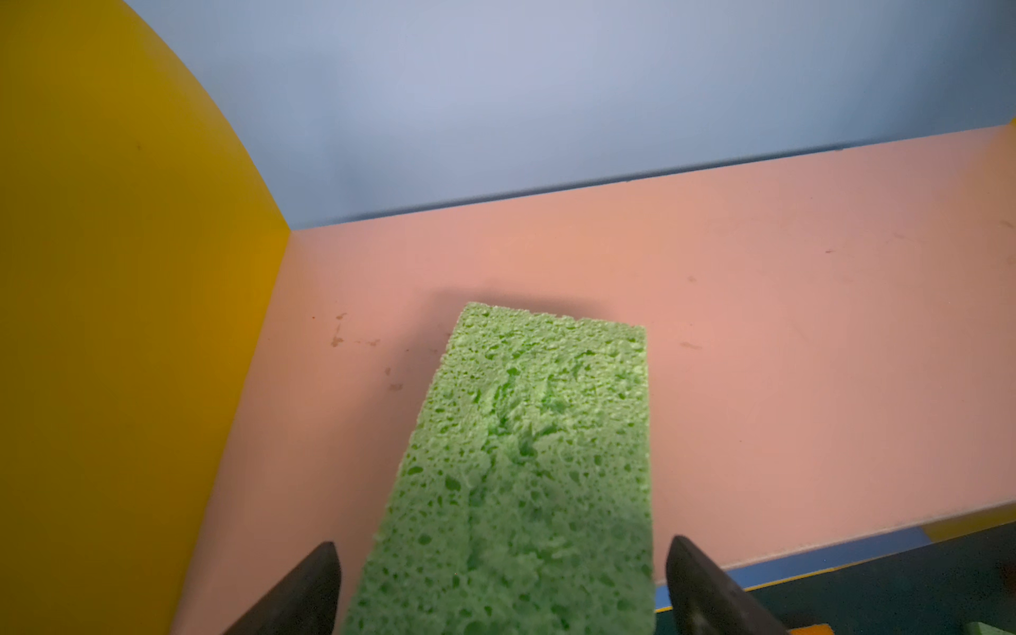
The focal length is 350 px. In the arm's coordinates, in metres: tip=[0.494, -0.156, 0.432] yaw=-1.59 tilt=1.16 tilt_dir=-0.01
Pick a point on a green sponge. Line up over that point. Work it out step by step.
Green sponge: at (527, 483)
Where the gripper would land: (496, 558)
Gap right in the image ≈ 0.009 m
Gap up in the image ≈ 0.012 m
Image right, in the arm's axes = (cos(yaw), sin(yaw)) = (cos(-1.59), sin(-1.59)) = (-0.019, -1.000)
Image up, in the arm's axes = (-sin(yaw), cos(yaw)) = (1.000, -0.019)
Move = gap right × image right + gap up × image up = 0.009 × (-0.019, -1.000) + 0.012 × (1.000, -0.019) = (0.012, -0.009) m
New position = tip + move = (0.494, -0.156) + (0.012, -0.009) = (0.506, -0.165) m
Distance to move = √(0.012² + (-0.009)²) = 0.015 m
Lined up to begin with (within 0.02 m)? 0.015 < 0.02, so yes
